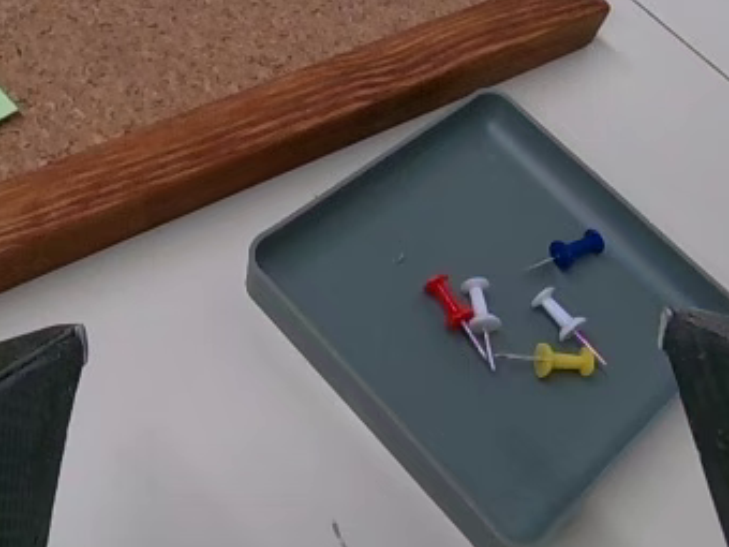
Operator: What's the depth of the spot at pixel (275, 71) in this frame?
A: 22.0 centimeters
B: 44.4 centimeters
Robot: A: 22.0 centimeters
Operator: distance from camera to the spot at pixel (646, 440)?
A: 12.6 centimeters
B: 20.4 centimeters
C: 33.0 centimeters
Robot: B: 20.4 centimeters
Operator: Depth reading at the spot at pixel (213, 305)?
A: 9.4 centimeters
B: 19.4 centimeters
Robot: B: 19.4 centimeters
Operator: Checking: how far is the spot at pixel (277, 134) from my camera right now?
A: 20.7 centimeters
B: 10.6 centimeters
Robot: A: 20.7 centimeters
